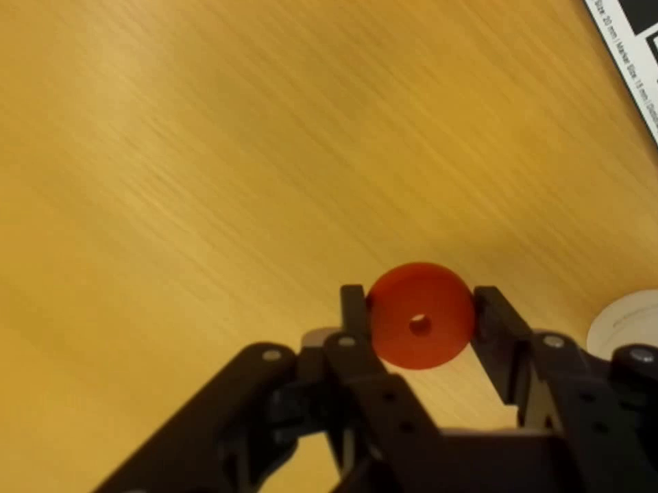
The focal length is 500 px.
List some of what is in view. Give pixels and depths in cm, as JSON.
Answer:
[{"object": "orange circle", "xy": [419, 283], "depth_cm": 16.2}]

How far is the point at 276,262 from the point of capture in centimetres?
27.8

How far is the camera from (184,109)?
0.251m

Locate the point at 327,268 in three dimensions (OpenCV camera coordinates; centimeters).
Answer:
(-0.1, 1.2, 27.3)

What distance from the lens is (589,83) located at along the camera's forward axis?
213mm

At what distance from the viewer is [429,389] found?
295 mm

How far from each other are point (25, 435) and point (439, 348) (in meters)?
0.359

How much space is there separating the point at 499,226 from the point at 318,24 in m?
0.127

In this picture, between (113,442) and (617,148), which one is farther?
(113,442)

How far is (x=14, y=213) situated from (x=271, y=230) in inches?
6.15

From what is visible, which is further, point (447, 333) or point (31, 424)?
point (31, 424)

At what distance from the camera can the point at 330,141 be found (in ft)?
0.801

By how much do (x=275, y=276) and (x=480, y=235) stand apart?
4.42 inches

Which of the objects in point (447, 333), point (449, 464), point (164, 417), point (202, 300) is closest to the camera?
point (449, 464)

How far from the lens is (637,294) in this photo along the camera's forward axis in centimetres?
24.4

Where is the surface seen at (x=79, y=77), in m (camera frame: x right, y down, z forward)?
(-0.126, -0.085, 0.254)

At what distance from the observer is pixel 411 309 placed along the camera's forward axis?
0.164 m

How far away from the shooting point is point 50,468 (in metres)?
0.393
